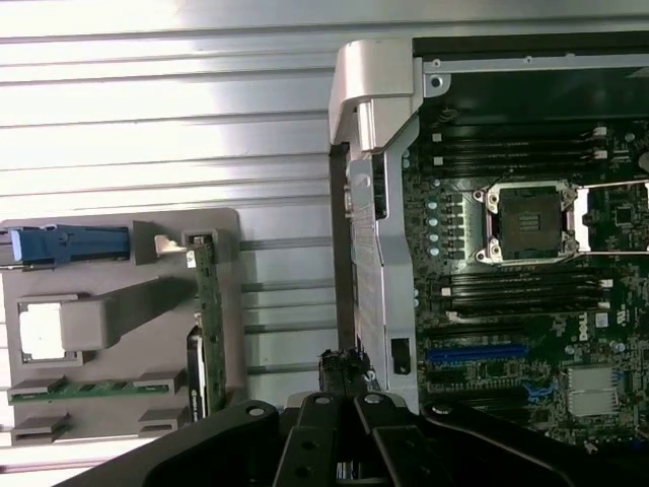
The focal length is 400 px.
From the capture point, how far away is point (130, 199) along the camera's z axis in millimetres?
374

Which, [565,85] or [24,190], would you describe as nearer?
[565,85]

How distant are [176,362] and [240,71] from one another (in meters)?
0.28

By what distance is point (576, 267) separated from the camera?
1.200ft

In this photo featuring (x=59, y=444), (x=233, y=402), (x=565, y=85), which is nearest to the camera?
(x=565, y=85)

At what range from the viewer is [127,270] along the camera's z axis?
0.37m

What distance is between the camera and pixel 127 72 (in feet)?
1.21

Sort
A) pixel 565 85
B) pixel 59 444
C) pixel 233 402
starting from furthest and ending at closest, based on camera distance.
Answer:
pixel 59 444
pixel 233 402
pixel 565 85

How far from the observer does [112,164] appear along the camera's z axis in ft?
1.22

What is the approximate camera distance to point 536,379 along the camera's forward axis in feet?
1.22

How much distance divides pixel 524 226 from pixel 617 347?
141 millimetres

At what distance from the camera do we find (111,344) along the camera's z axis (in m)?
0.24

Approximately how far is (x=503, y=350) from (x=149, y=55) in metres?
0.43

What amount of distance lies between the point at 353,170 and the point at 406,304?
80 mm

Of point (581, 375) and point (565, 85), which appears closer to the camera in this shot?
point (565, 85)

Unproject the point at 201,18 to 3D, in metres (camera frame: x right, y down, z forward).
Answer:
(-0.114, -0.213, 0.368)

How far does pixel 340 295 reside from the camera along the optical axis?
365 millimetres

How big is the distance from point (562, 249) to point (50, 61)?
505 mm

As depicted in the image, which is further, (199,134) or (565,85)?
(199,134)

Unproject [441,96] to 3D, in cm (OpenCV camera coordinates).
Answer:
(6.4, -8.2, 21.7)

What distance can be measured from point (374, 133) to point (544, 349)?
0.931 ft

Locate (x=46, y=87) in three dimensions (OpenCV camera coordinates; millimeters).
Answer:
(-259, -150, 369)

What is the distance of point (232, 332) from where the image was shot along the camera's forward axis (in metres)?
0.37
